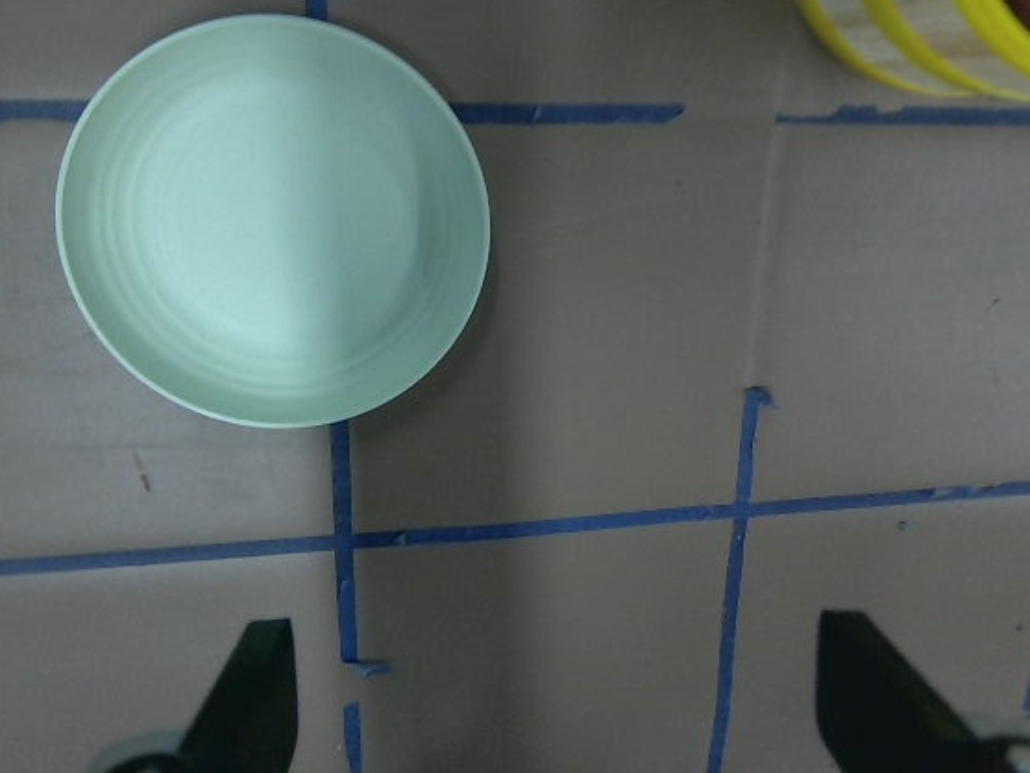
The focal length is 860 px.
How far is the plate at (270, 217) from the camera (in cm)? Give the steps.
True size ~ 20.0 cm
Edge pixels: (56, 221), (489, 221)
Apparent size = 489 - 56 = 433 px
Depth = focal length * true size / apparent size = 860 * 20.0 / 433 = 39.7 cm
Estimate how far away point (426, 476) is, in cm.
48.8
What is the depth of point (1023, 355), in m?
0.535
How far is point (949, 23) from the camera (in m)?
0.351
